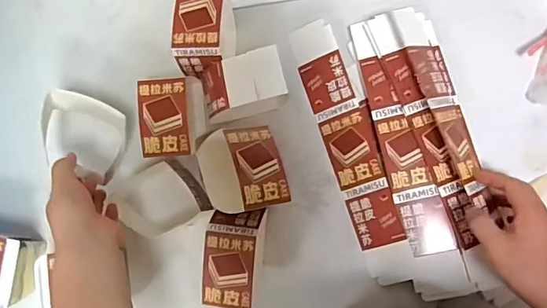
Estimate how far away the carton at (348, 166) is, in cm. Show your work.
Edges: (309, 23), (401, 282)
Physical size ≈ 35.1 cm
Apparent size = √((401 - 309)² + (282 - 23)²) = 275 px
Focal length ≈ 470 px
Depth = focal length · physical size / apparent size = 470 · 35.1 / 275 = 60.0 cm
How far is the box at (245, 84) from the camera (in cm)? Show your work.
Edges: (205, 96), (283, 74)
Physical size ≈ 10.3 cm
Apparent size = √((283 - 205)² + (96 - 74)²) = 81 px
Depth = focal length · physical size / apparent size = 470 · 10.3 / 81 = 59.8 cm
